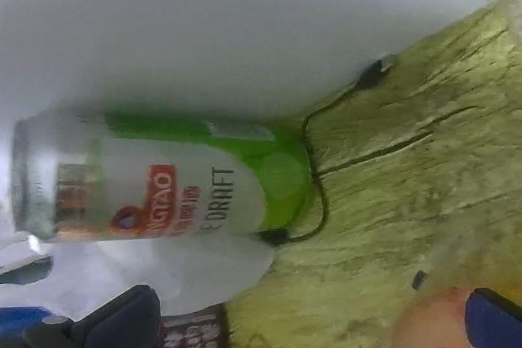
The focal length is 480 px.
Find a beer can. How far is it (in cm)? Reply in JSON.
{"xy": [91, 176], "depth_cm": 19.9}
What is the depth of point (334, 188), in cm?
27.6
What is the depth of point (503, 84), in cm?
19.5
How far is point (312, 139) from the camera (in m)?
0.291
